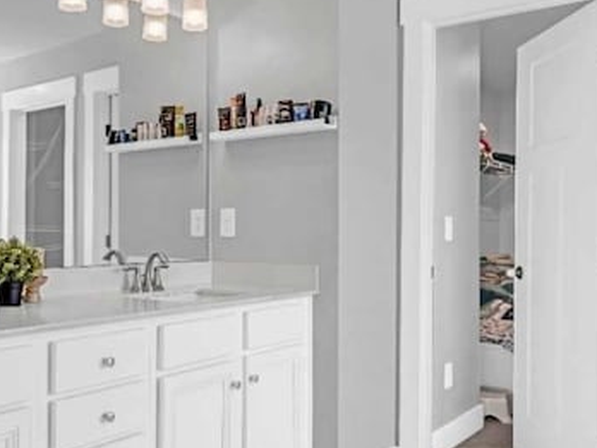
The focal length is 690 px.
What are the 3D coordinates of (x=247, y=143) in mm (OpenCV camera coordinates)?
(-228, -358, 3036)

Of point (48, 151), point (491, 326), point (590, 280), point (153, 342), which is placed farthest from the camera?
point (491, 326)

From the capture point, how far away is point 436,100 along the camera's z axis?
3464 millimetres

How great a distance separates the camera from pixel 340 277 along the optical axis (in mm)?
2774

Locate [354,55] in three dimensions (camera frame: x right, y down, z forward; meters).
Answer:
(0.22, -0.69, 2.87)

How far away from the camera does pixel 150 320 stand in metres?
2.04

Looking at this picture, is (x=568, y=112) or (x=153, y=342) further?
(x=568, y=112)

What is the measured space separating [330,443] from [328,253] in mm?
761

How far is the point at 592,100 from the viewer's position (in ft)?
9.43

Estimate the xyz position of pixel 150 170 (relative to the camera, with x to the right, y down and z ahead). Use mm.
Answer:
(-643, -230, 2912)

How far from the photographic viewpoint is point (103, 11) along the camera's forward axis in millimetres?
2631

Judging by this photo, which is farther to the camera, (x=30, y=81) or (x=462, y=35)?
(x=462, y=35)

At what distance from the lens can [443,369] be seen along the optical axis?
3572 millimetres

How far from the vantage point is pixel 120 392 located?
1.93m

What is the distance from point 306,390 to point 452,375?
1.18m

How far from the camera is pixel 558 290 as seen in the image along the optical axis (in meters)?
3.17

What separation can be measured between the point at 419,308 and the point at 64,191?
5.30 feet

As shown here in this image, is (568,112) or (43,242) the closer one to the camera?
(43,242)

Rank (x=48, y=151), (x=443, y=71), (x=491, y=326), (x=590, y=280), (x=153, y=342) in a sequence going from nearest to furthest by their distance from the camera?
(x=153, y=342) < (x=48, y=151) < (x=590, y=280) < (x=443, y=71) < (x=491, y=326)

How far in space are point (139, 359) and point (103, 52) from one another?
4.22 feet

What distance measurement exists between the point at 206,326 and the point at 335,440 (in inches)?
33.0

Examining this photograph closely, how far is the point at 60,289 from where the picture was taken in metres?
2.44

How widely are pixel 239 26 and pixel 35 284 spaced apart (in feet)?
4.94
